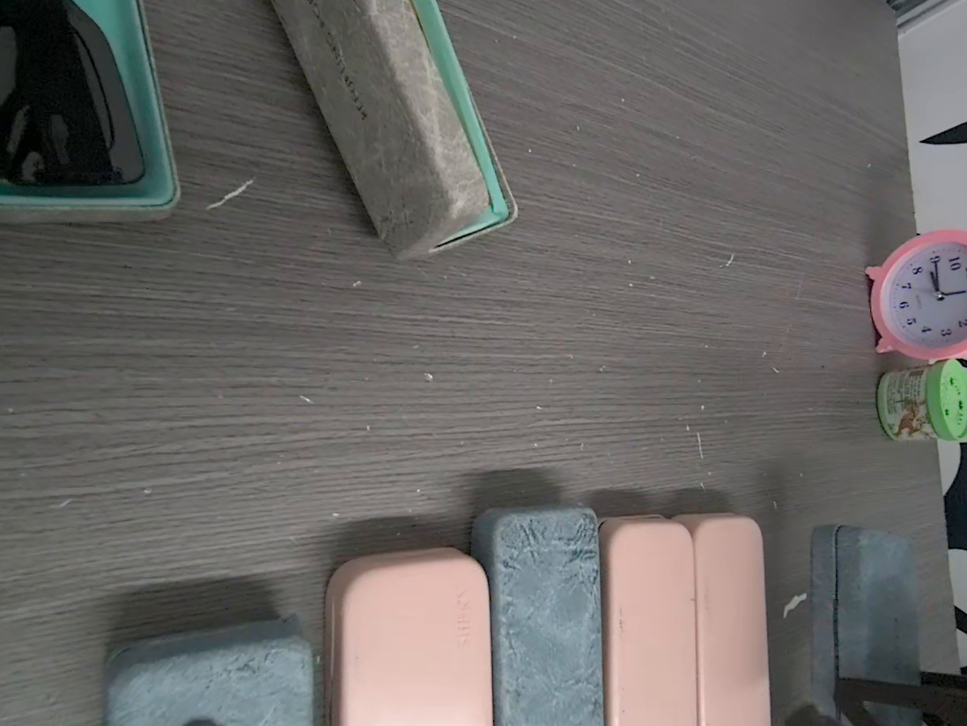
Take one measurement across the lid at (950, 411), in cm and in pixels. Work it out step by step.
True size ~ 6.5 cm
Edges: (945, 362), (953, 441)
Size in the image = sqrt((953 - 945)**2 + (441 - 362)**2) = 79 px
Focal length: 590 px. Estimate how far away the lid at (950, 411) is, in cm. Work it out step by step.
Depth = focal length * true size / size in the image = 590 * 6.5 / 79 = 48.5 cm
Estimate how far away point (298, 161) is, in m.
0.27
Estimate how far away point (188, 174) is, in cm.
24.3
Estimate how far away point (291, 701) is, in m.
0.21
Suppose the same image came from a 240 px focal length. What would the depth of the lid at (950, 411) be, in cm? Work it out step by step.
Depth = focal length * true size / size in the image = 240 * 6.5 / 79 = 19.7 cm
